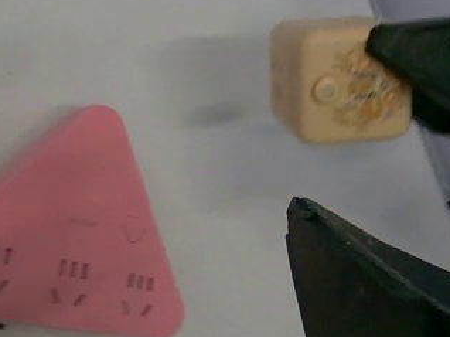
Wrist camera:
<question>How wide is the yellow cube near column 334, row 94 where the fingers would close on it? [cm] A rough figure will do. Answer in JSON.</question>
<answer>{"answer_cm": 6}</answer>
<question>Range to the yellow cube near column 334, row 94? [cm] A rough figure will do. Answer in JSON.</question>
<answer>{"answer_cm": 26}</answer>
